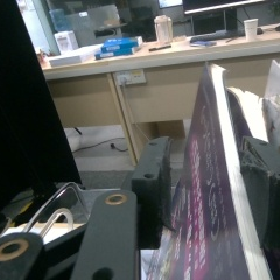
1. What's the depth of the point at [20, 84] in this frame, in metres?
1.295 m
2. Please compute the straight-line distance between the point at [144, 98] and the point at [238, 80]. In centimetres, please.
56.6 cm
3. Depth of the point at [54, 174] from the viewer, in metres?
1.544 m
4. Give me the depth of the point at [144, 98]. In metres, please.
1.561 m
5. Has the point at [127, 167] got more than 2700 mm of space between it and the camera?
No
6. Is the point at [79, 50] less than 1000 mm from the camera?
No
